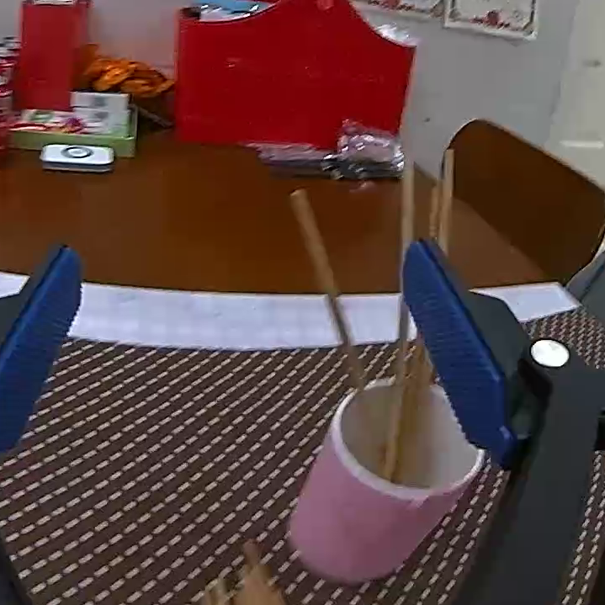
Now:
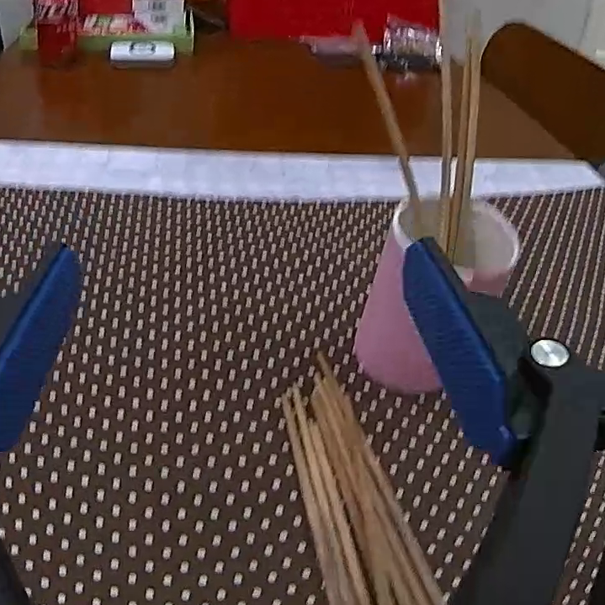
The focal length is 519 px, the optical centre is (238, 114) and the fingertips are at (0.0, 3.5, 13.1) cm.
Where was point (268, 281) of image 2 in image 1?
[194, 450]
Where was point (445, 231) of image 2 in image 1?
[398, 423]
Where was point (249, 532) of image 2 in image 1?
out of view
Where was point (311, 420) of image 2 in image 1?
out of view
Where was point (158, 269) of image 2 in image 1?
[70, 432]
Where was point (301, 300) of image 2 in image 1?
[230, 475]
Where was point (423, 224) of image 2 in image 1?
[371, 418]
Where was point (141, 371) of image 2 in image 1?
[46, 553]
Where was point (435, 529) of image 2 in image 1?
out of view
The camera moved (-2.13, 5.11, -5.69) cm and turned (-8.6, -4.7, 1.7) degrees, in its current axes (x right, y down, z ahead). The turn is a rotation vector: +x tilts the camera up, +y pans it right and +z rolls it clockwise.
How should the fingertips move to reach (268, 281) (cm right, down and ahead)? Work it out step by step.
Match in image 1: (194, 450)
Lens distortion: too large to triangulate
Depth by eye ~ 37.8 cm
Right of the camera ~ 2.3 cm
Down from the camera ~ 12.6 cm
Offset = (right, down, depth) - fingertips = (2.3, 12.6, 37.8) - (0.0, 3.5, 13.1) = (2.3, 9.1, 24.7) cm
If I closed now, would that point be between the fingertips? no
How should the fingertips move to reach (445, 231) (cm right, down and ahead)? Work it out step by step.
Match in image 1: (398, 423)
Lens distortion: too large to triangulate
Depth by eye ~ 29.6 cm
Right of the camera ~ 12.7 cm
Down from the camera ~ 7.2 cm
Offset = (right, down, depth) - fingertips = (12.7, 7.2, 29.6) - (0.0, 3.5, 13.1) = (12.7, 3.7, 16.5) cm
If I closed now, would that point be between the fingertips? no
